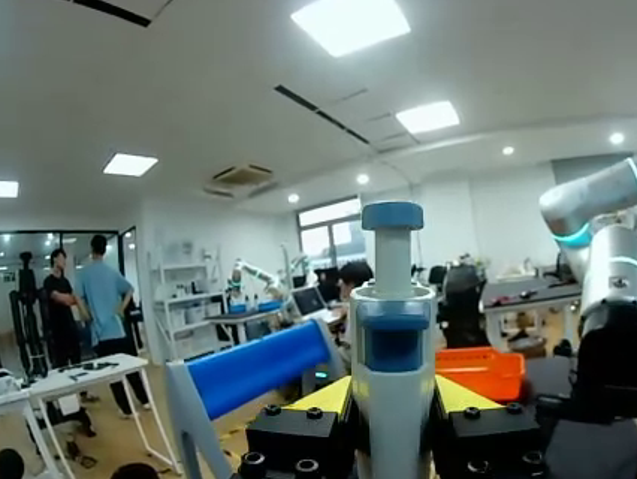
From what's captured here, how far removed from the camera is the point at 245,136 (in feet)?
10.879

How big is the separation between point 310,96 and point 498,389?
2.729m

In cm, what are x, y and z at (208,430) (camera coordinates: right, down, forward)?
(-12.6, 19.1, 27.6)

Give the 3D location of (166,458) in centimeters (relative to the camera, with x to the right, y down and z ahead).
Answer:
(-110.3, 136.3, 155.3)

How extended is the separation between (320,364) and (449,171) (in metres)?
5.409

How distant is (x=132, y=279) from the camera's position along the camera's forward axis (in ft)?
16.607

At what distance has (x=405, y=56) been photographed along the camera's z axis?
2141 millimetres

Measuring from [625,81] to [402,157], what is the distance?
3.177 metres

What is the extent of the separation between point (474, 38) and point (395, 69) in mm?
712

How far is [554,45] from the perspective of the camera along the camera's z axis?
1.678 m

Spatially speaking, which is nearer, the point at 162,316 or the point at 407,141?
the point at 407,141

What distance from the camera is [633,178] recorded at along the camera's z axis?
1.213 ft

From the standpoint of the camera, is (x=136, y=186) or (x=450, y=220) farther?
(x=450, y=220)

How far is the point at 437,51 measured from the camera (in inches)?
80.89

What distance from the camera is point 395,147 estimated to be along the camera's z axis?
4.117 m

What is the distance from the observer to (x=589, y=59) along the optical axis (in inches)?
66.17

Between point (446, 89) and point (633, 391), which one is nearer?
point (633, 391)

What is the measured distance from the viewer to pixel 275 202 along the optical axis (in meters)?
5.910

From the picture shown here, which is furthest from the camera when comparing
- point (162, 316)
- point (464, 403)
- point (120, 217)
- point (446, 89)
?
point (120, 217)

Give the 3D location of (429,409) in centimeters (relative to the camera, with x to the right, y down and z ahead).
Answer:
(3.0, 4.8, 7.7)

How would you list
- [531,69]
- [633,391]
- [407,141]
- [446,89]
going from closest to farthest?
1. [633,391]
2. [531,69]
3. [446,89]
4. [407,141]

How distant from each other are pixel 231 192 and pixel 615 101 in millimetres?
5726

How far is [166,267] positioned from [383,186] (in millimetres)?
3873
